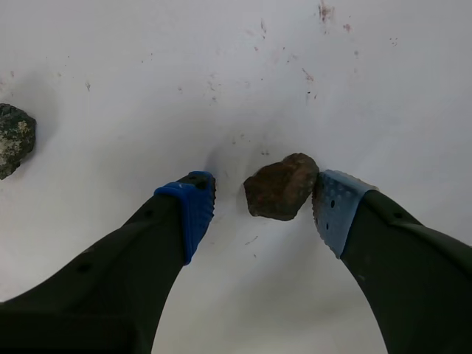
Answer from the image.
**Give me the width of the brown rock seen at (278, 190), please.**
approx. 28 millimeters

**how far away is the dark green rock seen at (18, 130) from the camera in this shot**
approx. 97 millimeters

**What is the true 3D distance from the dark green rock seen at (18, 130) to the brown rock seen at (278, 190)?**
approx. 92 millimeters

